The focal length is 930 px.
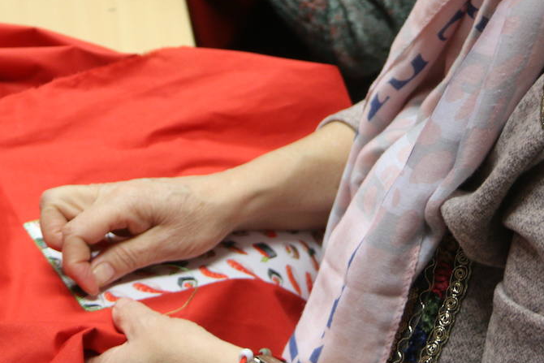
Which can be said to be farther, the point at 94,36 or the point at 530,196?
the point at 94,36

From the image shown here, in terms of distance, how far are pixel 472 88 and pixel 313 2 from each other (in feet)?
1.93

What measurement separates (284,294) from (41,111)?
34 centimetres

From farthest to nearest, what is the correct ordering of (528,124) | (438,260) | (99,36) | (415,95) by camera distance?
1. (99,36)
2. (415,95)
3. (438,260)
4. (528,124)

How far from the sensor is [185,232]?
91 cm

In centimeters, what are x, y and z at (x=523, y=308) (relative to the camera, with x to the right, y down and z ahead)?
(17, 9, 64)

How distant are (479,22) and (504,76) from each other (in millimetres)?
123

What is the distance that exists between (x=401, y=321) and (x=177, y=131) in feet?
1.24

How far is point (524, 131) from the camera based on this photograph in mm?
631

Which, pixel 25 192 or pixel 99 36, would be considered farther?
pixel 99 36

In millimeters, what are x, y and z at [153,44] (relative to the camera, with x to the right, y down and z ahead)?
(-149, -172, 1158)

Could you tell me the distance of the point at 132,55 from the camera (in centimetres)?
107

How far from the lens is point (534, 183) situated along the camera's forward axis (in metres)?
0.63

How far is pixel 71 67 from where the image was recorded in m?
1.09

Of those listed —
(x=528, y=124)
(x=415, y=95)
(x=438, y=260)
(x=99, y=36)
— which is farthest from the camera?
(x=99, y=36)

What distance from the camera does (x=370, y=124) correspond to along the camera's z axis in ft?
3.01

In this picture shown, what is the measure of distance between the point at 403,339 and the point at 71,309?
302 millimetres

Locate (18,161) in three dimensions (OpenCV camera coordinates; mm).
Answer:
(-264, -21, 973)

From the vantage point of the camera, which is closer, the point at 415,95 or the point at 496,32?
the point at 496,32

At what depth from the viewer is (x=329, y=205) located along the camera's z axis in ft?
3.40

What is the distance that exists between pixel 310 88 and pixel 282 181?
16cm

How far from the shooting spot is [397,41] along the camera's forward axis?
36.3 inches

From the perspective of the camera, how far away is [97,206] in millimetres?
893
